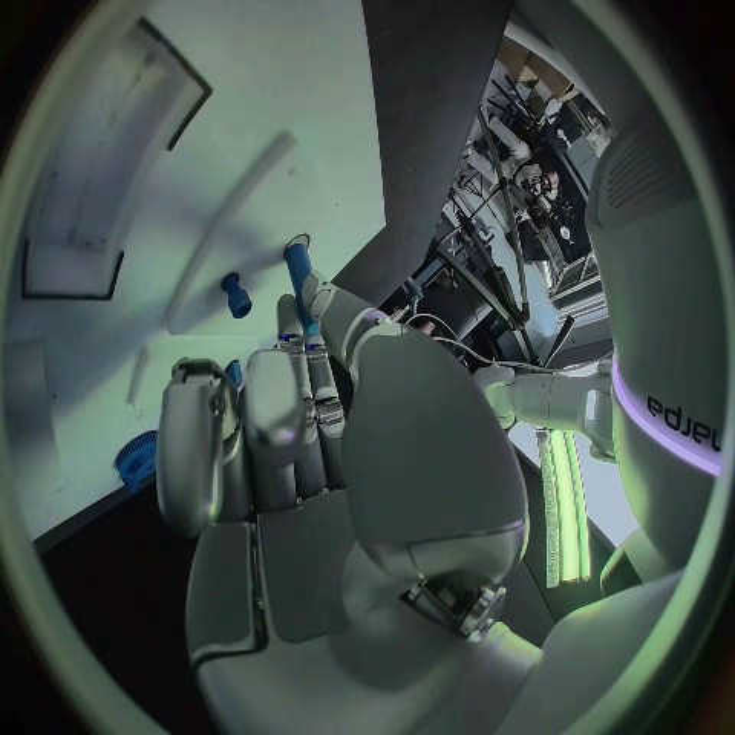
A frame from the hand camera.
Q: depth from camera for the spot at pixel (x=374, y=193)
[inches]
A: 6.2 inches
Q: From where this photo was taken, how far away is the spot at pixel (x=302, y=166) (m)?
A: 0.089 meters
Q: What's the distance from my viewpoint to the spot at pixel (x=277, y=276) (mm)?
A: 146 millimeters
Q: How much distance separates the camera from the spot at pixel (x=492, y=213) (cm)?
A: 211.9 centimeters
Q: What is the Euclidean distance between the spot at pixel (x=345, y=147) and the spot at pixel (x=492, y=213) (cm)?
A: 307.1 centimeters
